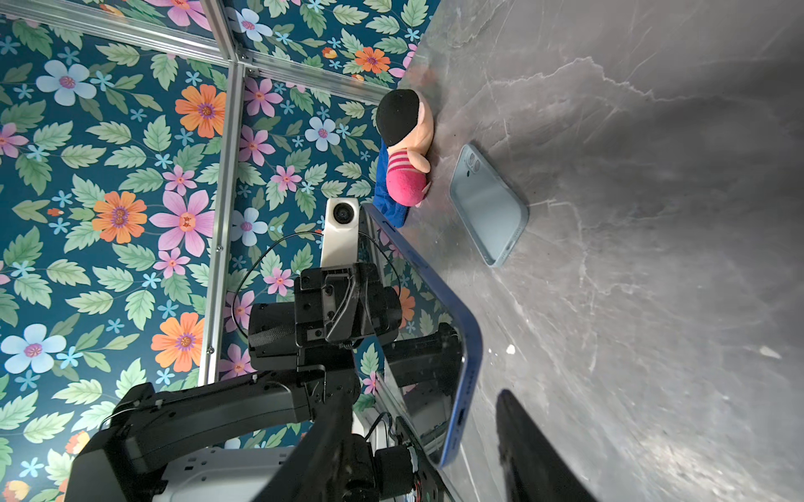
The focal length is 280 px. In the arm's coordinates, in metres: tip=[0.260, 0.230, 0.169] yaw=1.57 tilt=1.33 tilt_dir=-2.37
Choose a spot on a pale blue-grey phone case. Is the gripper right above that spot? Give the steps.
Pale blue-grey phone case: at (487, 204)
Spot straight below the gripper: (699, 376)
Error right in the image: about -0.157 m
Error up in the image: about 0.157 m
Image right, in the arm's axes = (cos(yaw), sin(yaw)) = (cos(1.57), sin(1.57)) = (0.001, 1.000)
Image up, in the arm's axes = (-sin(yaw), cos(yaw)) = (-1.000, 0.001)
Move = error right * image right + error up * image up = -0.157 * (0.001, 1.000) + 0.157 * (-1.000, 0.001) = (-0.157, -0.157) m
New position = tip + move = (0.260, 0.230) + (-0.157, -0.157) = (0.103, 0.073) m
Distance to move = sqrt((-0.157)^2 + (-0.157)^2) = 0.222 m
Lined up (within 0.02 m)? 0.222 >= 0.02, so no
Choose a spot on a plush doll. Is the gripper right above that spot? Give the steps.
Plush doll: at (406, 147)
Spot straight below the gripper: (699, 376)
Error right in the image: about -0.286 m
Error up in the image: about 0.300 m
Image right, in the arm's axes = (cos(yaw), sin(yaw)) = (cos(1.57), sin(1.57)) = (0.001, 1.000)
Image up, in the arm's axes = (-sin(yaw), cos(yaw)) = (-1.000, 0.001)
Move = error right * image right + error up * image up = -0.286 * (0.001, 1.000) + 0.300 * (-1.000, 0.001) = (-0.300, -0.286) m
New position = tip + move = (0.260, 0.230) + (-0.300, -0.286) = (-0.040, -0.056) m
Distance to move = sqrt((-0.300)^2 + (-0.286)^2) = 0.414 m
Lined up (within 0.02 m)? 0.414 >= 0.02, so no
